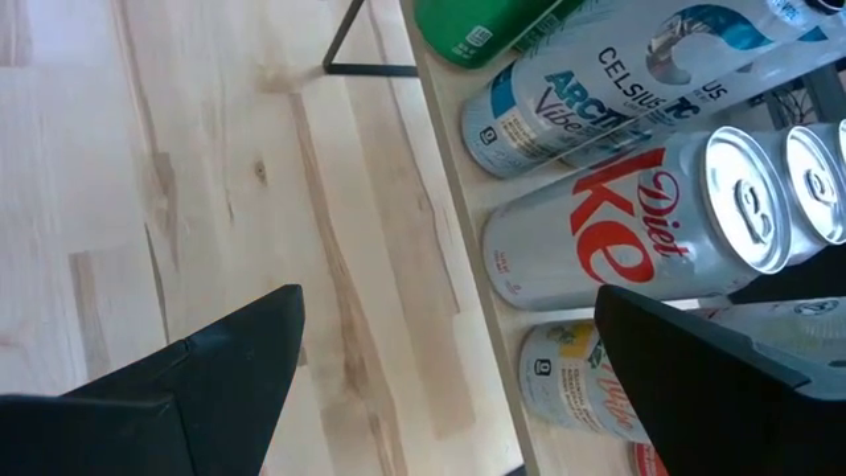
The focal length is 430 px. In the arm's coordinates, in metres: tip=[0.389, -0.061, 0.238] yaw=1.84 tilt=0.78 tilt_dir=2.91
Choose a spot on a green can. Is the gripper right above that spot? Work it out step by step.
Green can: pixel (471, 28)
Spot straight below the gripper: (294, 347)
Error right in the image ≈ 0.050 m
Error up in the image ≈ 0.164 m
Image right, in the arm's axes = (cos(yaw), sin(yaw)) = (cos(1.84), sin(1.84)) = (-0.266, 0.964)
Image up, in the arm's axes = (-sin(yaw), cos(yaw)) = (-0.964, -0.266)
Move = error right × image right + error up × image up = 0.050 × (-0.266, 0.964) + 0.164 × (-0.964, -0.266) = (-0.171, 0.005) m
New position = tip + move = (0.389, -0.061) + (-0.171, 0.005) = (0.218, -0.056) m
Distance to move = √((-0.171)² + 0.005²) = 0.171 m
Lined up (within 0.02 m)? 0.171 ≥ 0.02, so no
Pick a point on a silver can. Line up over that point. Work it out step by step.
Silver can: pixel (795, 147)
Spot straight below the gripper: (294, 347)
Error right in the image ≈ 0.165 m
Error up in the image ≈ 0.079 m
Image right, in the arm's axes = (cos(yaw), sin(yaw)) = (cos(1.84), sin(1.84)) = (-0.266, 0.964)
Image up, in the arm's axes = (-sin(yaw), cos(yaw)) = (-0.964, -0.266)
Move = error right × image right + error up × image up = 0.165 × (-0.266, 0.964) + 0.079 × (-0.964, -0.266) = (-0.120, 0.138) m
New position = tip + move = (0.389, -0.061) + (-0.120, 0.138) = (0.269, 0.077) m
Distance to move = √((-0.120)² + 0.138²) = 0.183 m
Lined up to begin with (within 0.02 m)? 0.183 ≥ 0.02, so no
